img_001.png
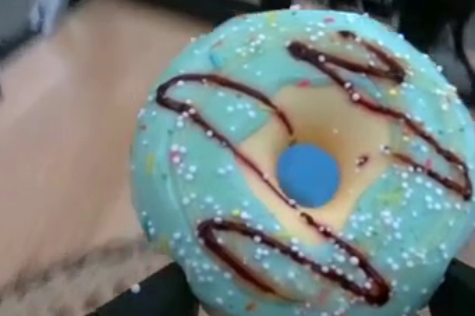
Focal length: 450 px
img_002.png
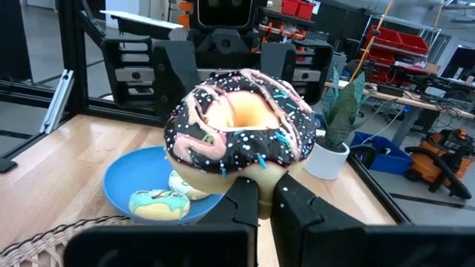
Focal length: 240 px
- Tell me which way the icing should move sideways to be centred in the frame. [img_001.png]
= left
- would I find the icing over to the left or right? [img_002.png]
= left
